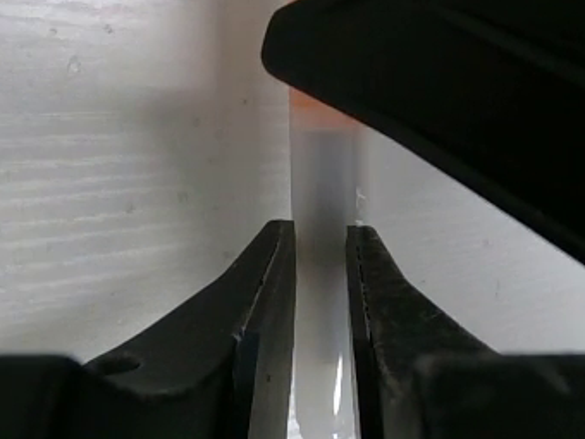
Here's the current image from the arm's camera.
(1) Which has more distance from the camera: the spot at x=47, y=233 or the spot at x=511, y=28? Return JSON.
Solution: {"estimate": "spot at x=47, y=233"}
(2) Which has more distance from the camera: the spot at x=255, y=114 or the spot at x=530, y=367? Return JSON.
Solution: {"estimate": "spot at x=255, y=114"}
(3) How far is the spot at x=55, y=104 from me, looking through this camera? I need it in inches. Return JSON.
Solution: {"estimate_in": 6.1}
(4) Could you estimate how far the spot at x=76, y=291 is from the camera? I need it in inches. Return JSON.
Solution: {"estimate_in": 6.4}
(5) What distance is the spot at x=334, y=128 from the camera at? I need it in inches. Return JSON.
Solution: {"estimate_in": 5.7}
